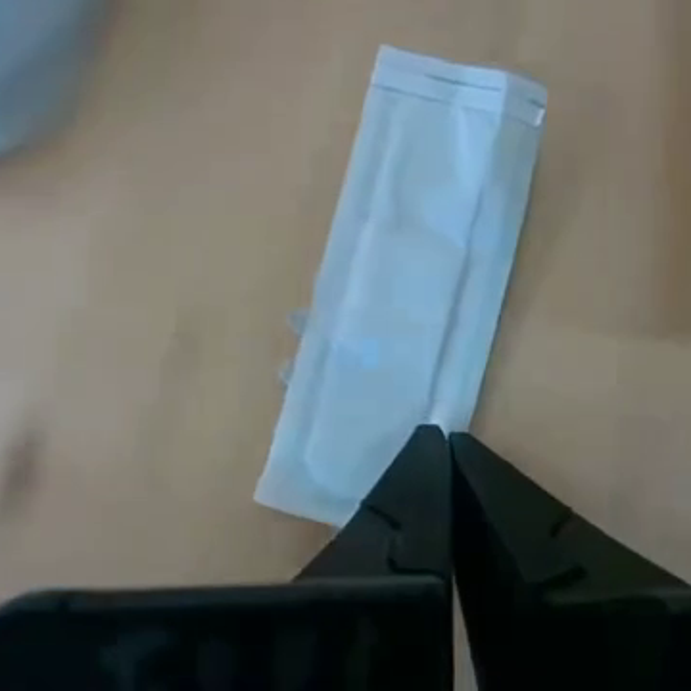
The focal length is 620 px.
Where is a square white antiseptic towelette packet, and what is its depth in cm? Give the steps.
Pixel: (417, 265)
Edge pixels: (320, 270), (495, 319)
Size in pixels = √((495 - 320)² + (319 - 270)²) = 182 px
True size ≈ 2.8 cm
Distance from the camera = focal length · true size / size in pixels = 620 · 2.8 / 182 = 9.5 cm
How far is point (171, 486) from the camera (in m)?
0.10
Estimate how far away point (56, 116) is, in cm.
11.6
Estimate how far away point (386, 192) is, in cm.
9.8
